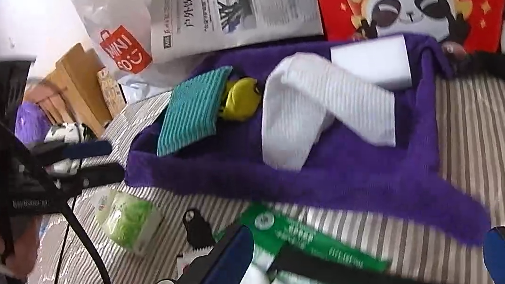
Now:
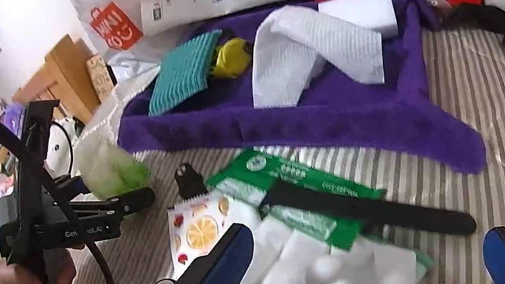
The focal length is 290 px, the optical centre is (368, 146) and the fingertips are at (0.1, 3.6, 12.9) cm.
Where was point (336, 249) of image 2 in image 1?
out of view
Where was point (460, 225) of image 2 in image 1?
out of view
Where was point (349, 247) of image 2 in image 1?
out of view
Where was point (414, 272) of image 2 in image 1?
out of view
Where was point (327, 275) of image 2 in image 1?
out of view
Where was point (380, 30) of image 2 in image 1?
[393, 86]
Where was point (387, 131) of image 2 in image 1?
[394, 201]
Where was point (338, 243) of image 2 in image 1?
out of view
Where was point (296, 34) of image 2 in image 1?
[306, 89]
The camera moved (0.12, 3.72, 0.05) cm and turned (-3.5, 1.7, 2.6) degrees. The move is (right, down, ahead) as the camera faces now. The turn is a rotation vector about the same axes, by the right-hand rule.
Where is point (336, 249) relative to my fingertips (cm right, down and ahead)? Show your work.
In image 1: out of view, so can't triangulate
Estimated depth ≈ 15.3 cm
Right of the camera ≈ -1.7 cm
Down from the camera ≈ 5.7 cm
Offset = (right, down, depth) − fingertips = (-1.7, 5.7, 15.3) − (0.1, 3.6, 12.9) = (-1.8, 2.1, 2.4) cm
Would closing now pinch that exact spot? no
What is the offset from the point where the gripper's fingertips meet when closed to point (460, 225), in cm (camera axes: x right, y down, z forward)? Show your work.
In image 1: out of view, so can't triangulate
Estimated depth ≈ 16.3 cm
Right of the camera ≈ 5.5 cm
Down from the camera ≈ 4.8 cm
Offset = (right, down, depth) − fingertips = (5.5, 4.8, 16.3) − (0.1, 3.6, 12.9) = (5.4, 1.2, 3.4) cm
Would closing now pinch that exact spot? no
